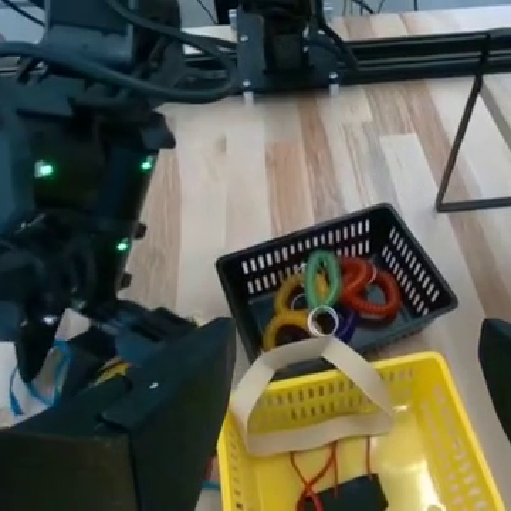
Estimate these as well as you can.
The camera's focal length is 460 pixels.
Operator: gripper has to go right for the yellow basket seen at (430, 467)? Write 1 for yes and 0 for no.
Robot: 1
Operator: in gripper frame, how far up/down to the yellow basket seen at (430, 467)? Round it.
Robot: 19 cm down.
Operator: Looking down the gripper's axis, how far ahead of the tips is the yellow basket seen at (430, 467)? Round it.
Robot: Approx. 15 cm.
